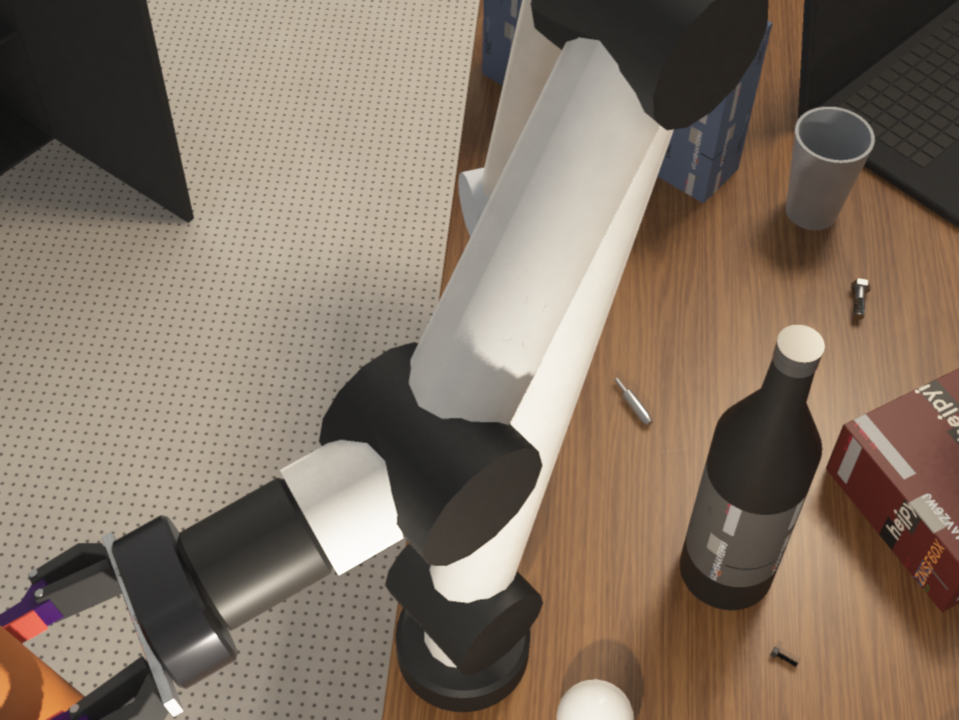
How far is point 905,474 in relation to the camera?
1111 mm

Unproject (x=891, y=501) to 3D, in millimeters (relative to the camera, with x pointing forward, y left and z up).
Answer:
(1118, -329, -113)

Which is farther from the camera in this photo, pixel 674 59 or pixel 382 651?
pixel 382 651

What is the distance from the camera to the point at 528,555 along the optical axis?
114.0cm

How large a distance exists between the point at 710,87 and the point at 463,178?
1.628ft

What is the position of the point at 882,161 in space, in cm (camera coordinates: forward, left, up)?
(139.5, -40.1, 19.7)

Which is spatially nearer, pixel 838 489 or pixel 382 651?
pixel 838 489

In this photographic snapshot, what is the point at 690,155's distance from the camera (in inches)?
52.80

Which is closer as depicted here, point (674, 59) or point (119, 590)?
point (674, 59)

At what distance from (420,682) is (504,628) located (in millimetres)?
96

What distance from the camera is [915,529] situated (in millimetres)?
1102

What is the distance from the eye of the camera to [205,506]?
208.1 cm

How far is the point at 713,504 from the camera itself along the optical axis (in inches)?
40.02

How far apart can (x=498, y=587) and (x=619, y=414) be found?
0.302 meters

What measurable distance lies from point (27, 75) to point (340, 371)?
77.5 centimetres

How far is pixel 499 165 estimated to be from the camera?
1076 mm

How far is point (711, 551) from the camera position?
1.057 meters
